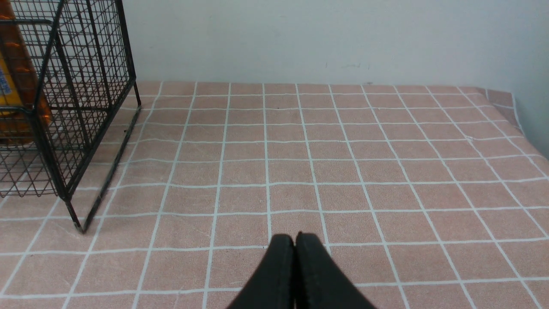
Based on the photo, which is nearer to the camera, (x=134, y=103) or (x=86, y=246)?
(x=86, y=246)

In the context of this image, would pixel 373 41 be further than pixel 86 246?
Yes

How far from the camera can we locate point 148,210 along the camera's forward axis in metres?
0.372

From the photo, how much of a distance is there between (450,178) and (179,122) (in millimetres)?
325

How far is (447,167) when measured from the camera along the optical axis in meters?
0.430

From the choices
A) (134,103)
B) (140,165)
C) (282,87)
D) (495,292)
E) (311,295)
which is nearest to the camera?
(311,295)

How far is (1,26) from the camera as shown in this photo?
0.322 meters

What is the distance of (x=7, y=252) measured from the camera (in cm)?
32.7

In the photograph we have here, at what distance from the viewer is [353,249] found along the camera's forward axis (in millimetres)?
340

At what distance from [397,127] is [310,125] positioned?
11.0 centimetres

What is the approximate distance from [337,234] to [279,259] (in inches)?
10.42

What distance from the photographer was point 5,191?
0.384 m

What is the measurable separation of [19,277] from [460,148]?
0.456 m

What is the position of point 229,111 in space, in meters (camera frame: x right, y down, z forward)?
(-0.071, -0.067, 0.518)

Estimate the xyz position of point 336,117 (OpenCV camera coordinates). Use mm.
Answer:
(70, -57, 509)

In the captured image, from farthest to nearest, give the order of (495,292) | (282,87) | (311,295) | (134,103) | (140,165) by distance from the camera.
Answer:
(282,87) > (134,103) > (140,165) > (495,292) > (311,295)

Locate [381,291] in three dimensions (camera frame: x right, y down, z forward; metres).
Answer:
(0.078, 0.102, 0.308)

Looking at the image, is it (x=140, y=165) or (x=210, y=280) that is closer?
(x=210, y=280)

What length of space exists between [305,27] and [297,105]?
0.355 ft

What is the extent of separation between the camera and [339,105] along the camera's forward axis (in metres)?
0.533

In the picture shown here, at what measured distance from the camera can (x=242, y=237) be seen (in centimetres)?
34.8

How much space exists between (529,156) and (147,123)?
455 mm

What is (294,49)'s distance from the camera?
0.554 m
